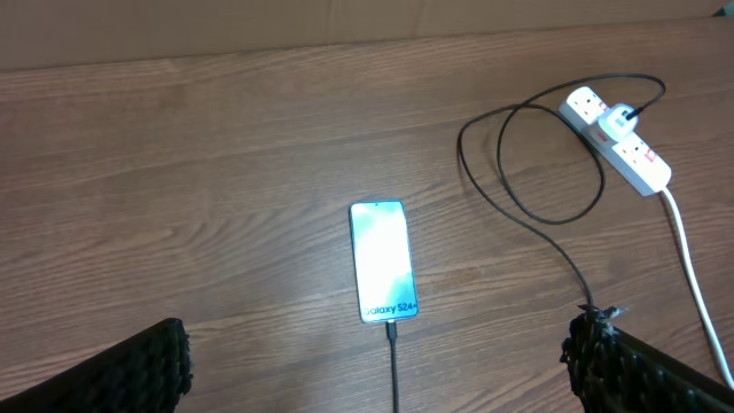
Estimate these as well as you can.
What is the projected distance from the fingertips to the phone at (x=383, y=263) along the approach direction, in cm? 34.0 centimetres
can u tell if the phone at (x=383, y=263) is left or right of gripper right
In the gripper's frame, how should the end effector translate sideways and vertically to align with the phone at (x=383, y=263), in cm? right: 2.0 centimetres; down: 21.1 centimetres
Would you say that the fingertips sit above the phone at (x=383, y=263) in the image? no
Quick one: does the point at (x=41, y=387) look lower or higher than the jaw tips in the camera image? lower
